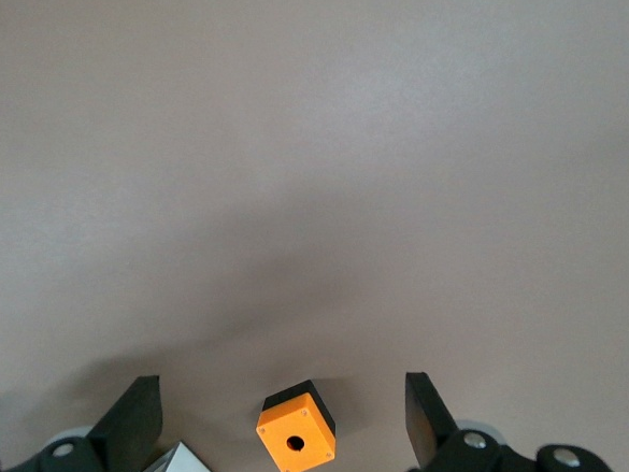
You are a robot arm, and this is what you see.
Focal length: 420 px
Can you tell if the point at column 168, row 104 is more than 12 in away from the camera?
yes
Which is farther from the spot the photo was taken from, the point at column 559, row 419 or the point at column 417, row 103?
The point at column 559, row 419 is farther.
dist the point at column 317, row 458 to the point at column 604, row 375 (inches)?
Roughly 14.9 in.
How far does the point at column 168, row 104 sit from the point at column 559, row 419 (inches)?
Estimated: 25.1 in.
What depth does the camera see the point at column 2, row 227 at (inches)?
It's roughly 21.2 in from the lens.
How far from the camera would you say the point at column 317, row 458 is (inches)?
Maybe 20.0 in.
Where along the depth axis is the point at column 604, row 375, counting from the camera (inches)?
I'd say 20.8 in.
